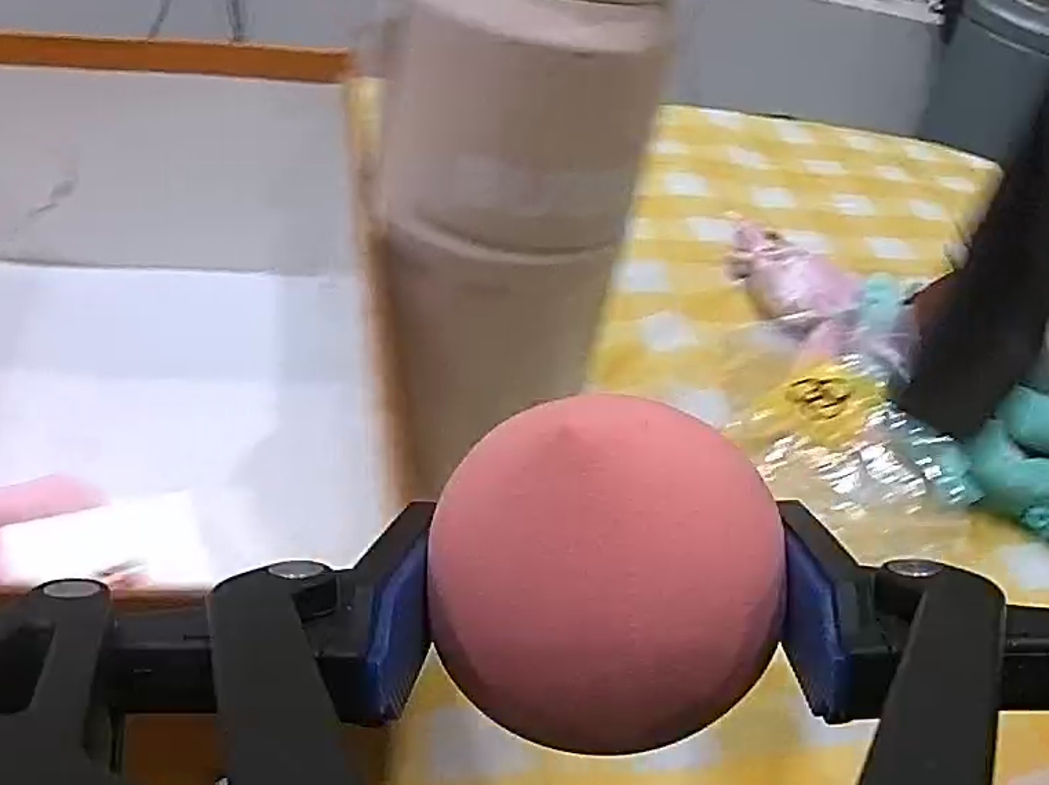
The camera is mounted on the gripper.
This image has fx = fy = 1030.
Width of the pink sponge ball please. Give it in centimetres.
4.5

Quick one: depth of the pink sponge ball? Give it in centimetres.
11.7

